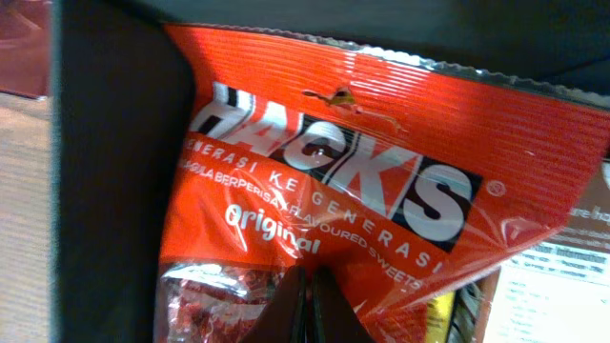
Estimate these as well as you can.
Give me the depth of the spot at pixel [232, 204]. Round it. 9 centimeters
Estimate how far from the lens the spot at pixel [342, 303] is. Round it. 7 centimeters
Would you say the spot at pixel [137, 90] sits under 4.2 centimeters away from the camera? no
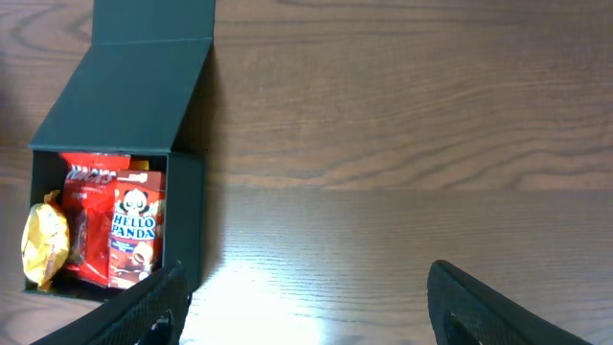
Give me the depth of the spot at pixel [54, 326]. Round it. 47 centimeters
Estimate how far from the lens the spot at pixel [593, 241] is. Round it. 34 centimeters
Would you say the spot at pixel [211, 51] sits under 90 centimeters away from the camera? yes
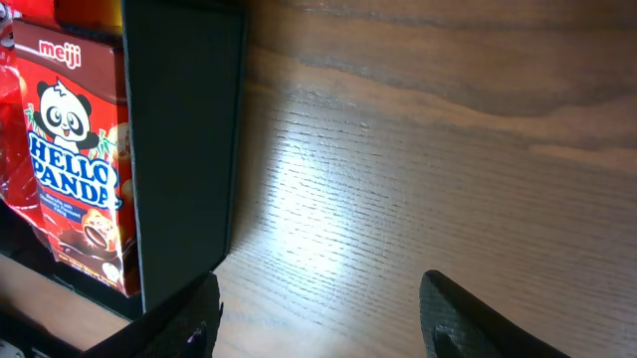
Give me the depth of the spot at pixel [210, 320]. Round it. 9 centimeters
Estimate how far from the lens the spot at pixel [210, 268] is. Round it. 23 centimeters
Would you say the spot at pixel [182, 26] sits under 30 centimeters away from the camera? yes
